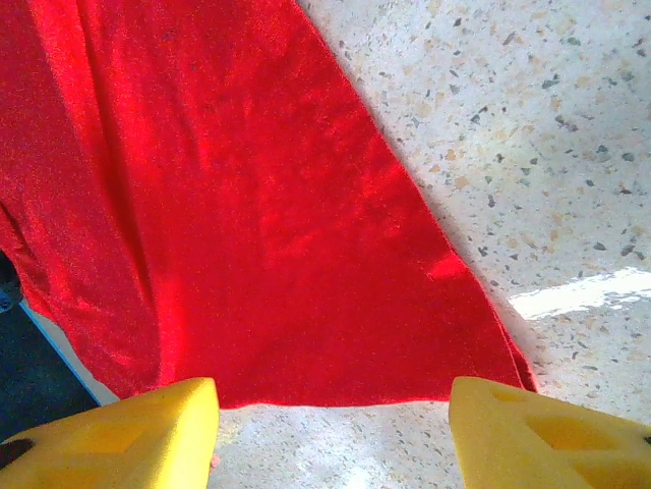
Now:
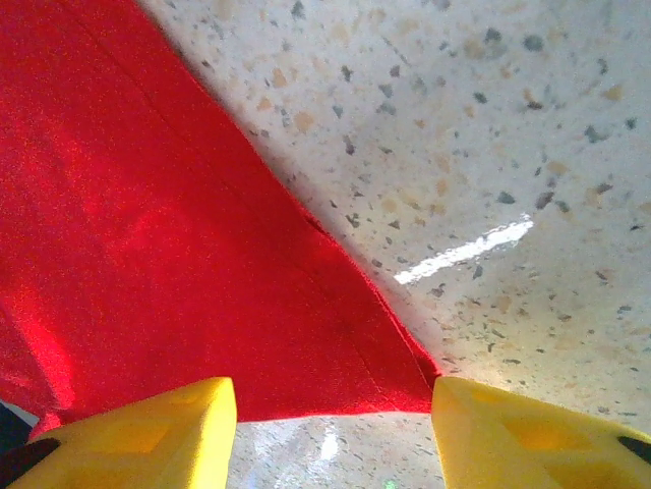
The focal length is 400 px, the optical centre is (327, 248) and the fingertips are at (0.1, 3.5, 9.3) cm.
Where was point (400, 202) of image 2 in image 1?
[521, 241]
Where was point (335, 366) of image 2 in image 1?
[446, 360]
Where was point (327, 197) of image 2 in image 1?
[466, 233]
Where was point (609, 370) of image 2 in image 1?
out of view
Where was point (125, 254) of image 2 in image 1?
[282, 259]
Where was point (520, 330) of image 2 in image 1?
[600, 343]
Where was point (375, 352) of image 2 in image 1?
[481, 351]
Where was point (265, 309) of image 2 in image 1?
[394, 310]
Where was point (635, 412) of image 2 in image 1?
out of view
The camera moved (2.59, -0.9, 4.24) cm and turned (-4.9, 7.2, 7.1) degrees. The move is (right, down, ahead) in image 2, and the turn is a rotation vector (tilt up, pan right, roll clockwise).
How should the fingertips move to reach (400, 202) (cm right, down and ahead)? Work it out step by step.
Match in image 1: (521, 241)
Lens distortion: small
Corrected for the turn = (521, 241) rotated by (4.9, -7.2, -7.1) degrees = (459, 188)
Parallax in x = 459 - 400 = 59 px
Pixels from centre = 459 - 327 = 132 px
Depth = (focal length × move right - pixels from centre × move ahead) / parallax = (400 × 2.59 - 132 × 4.24) / 59 = (1036 - 559.68) / 59 = 476.32 / 59 = 8.1 cm
Right of the camera = (x - centre x) × depth / focal length = (400 - 327) × 8.1 / 400 = 1.5 cm
Down from the camera = (y - centre y) × depth / focal length = (202 - 248) × 8.1 / 400 = -0.9 cm
From the fingertips = (right, down, depth) - fingertips = (1.5, -0.9, 8.1) - (0.1, 3.5, 9.3) = (1.4, -4.4, -1.2) cm
Between the fingers? no
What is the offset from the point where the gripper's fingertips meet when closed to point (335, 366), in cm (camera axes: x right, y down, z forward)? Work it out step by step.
Match in image 1: (446, 360)
Lens distortion: small
Corrected for the turn = (446, 360) rotated by (4.9, -7.2, -7.1) degrees = (402, 309)
Parallax in x = 402 - 335 = 67 px
Pixels from centre = 402 - 327 = 75 px
Depth = (focal length × move right - pixels from centre × move ahead) / parallax = (400 × 2.59 - 75 × 4.24) / 67 = (1036 - 318) / 67 = 718 / 67 = 10.7 cm
Right of the camera = (x - centre x) × depth / focal length = (335 - 327) × 10.7 / 400 = 0.2 cm
Down from the camera = (y - centre y) × depth / focal length = (366 - 248) × 10.7 / 400 = 3.2 cm
From the fingertips = (right, down, depth) - fingertips = (0.2, 3.2, 10.7) - (0.1, 3.5, 9.3) = (0.1, -0.3, 1.4) cm
Between the fingers? maybe
